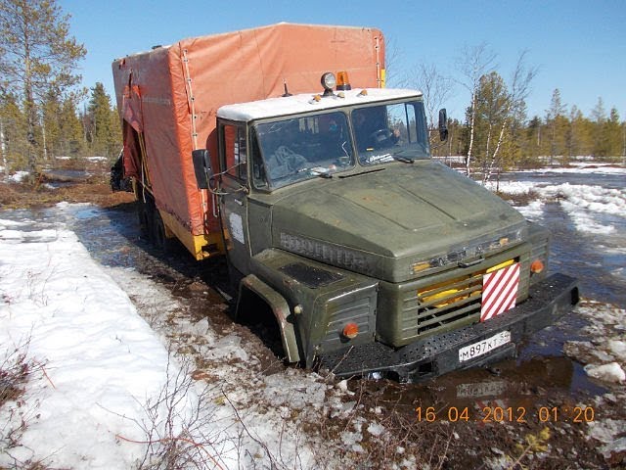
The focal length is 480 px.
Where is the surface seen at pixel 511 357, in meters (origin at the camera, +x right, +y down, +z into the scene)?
(1.84, 1.14, 4.42)

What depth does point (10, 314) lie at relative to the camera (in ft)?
17.4

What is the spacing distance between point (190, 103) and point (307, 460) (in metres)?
4.44

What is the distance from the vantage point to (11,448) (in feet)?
9.87

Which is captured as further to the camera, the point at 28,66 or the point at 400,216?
the point at 28,66

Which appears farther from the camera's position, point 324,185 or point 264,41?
point 264,41

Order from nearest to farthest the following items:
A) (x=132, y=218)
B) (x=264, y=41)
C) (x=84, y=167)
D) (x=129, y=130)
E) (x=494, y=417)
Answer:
(x=494, y=417) < (x=264, y=41) < (x=129, y=130) < (x=132, y=218) < (x=84, y=167)

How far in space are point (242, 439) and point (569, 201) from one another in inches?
520

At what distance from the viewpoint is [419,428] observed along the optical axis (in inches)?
134

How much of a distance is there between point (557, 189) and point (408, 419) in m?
15.6

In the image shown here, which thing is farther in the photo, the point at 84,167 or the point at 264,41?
the point at 84,167

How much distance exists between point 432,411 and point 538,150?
57277 mm

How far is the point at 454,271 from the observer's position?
3.69 metres

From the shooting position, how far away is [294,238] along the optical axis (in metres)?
4.41

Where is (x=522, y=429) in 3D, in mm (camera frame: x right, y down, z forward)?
(1508, 1395, 3418)

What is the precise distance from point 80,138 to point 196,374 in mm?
45438

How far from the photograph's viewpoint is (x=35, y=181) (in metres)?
20.2

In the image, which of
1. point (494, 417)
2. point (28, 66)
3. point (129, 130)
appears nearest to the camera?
point (494, 417)

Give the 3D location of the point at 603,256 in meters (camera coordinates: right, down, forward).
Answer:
(4.75, 0.34, 7.79)

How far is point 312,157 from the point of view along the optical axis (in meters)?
4.80

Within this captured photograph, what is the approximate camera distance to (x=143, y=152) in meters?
8.66

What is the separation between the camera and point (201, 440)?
322 cm

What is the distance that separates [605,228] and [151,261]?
9.03 metres
